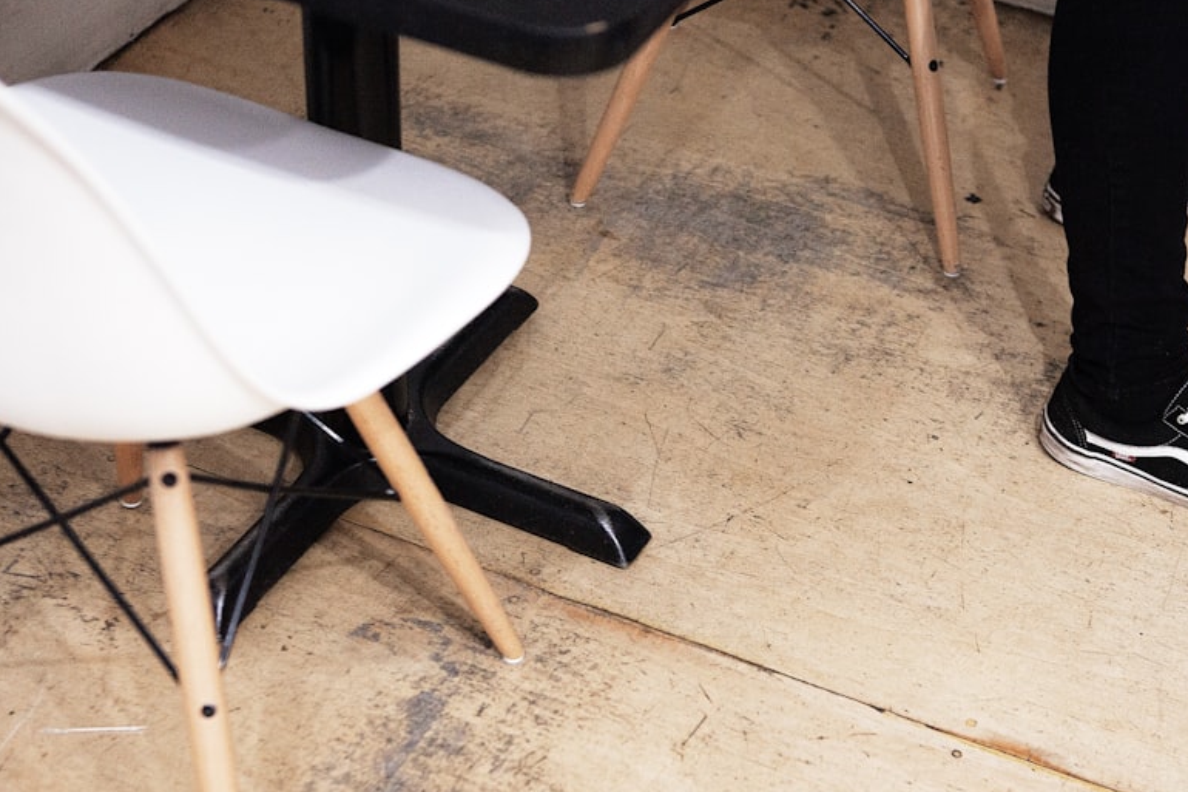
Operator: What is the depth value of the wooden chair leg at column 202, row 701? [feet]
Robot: 4.7 ft
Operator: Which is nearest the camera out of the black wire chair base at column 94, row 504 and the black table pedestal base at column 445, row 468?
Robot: the black wire chair base
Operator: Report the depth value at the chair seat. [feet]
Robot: 4.8 ft
